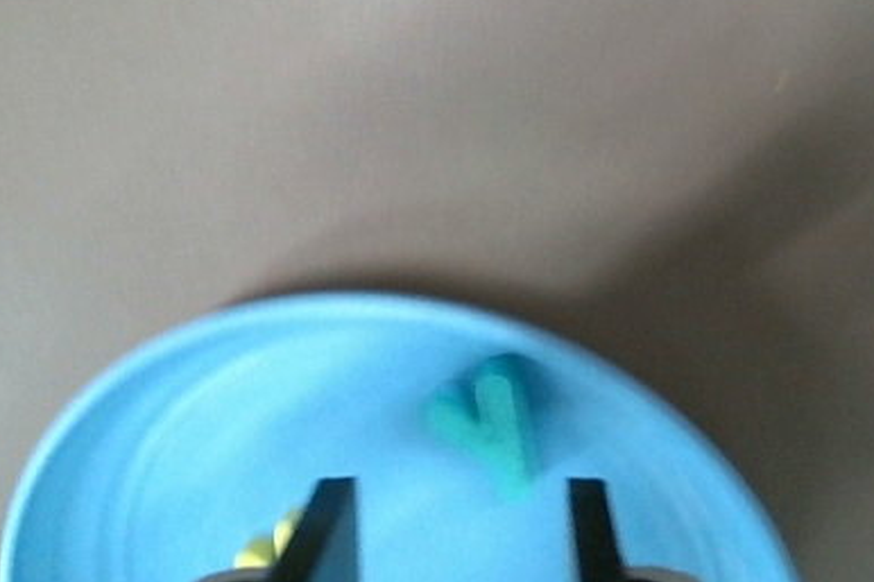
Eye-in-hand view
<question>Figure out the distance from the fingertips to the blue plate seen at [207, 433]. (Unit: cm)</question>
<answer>The separation between the fingertips and the blue plate measures 8.4cm.</answer>
